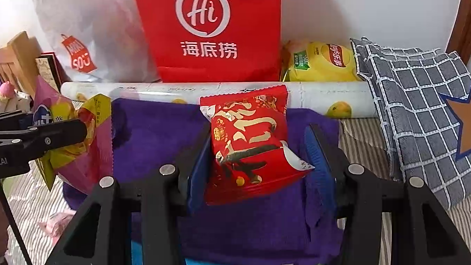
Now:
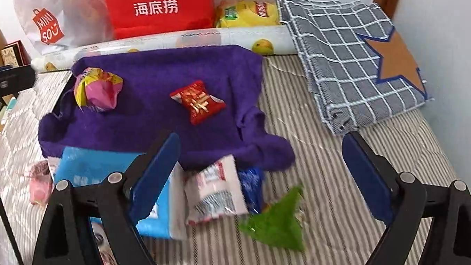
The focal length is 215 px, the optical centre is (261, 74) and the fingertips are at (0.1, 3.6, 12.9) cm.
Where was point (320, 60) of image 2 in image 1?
[408, 139]
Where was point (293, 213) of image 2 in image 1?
out of view
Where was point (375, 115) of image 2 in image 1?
[450, 202]
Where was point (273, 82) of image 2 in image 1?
[347, 154]
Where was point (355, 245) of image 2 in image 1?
out of view
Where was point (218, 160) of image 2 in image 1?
out of view
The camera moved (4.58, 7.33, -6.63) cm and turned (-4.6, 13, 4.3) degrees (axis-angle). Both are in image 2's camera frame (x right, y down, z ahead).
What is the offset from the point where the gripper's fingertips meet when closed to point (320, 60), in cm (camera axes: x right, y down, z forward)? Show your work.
Same point in image 1: (408, 139)
Lens distortion: too large to triangulate
Depth by eye: about 32.2 cm
Right of the camera: about 9.1 cm
Down from the camera: about -2.2 cm
From the fingertips = (right, down, depth) - fingertips = (9.1, -2.2, 32.2) - (0.1, 3.6, 12.9) = (9.0, -5.8, 19.3) cm
Would closing now pinch that exact spot? no
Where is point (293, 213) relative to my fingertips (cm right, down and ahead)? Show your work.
Same point in image 1: out of view, so can't triangulate
Depth by eye: about 16.4 cm
Right of the camera: about 3.0 cm
Down from the camera: about 12.6 cm
From the fingertips = (right, down, depth) - fingertips = (3.0, 12.6, 16.4) - (0.1, 3.6, 12.9) = (2.9, 9.0, 3.5) cm
Would closing now pinch that exact spot? no
